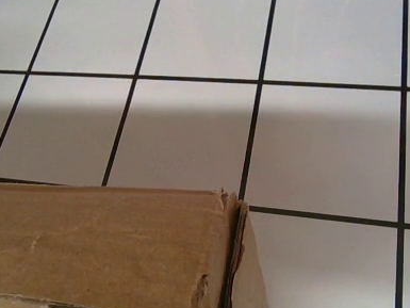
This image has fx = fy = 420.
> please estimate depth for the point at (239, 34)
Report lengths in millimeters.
345 mm
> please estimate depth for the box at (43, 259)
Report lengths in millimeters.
102 mm
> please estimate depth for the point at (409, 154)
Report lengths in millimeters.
273 mm
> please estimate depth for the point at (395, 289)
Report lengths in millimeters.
236 mm
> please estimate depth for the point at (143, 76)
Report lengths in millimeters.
343 mm
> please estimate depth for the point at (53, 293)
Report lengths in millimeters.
94 mm
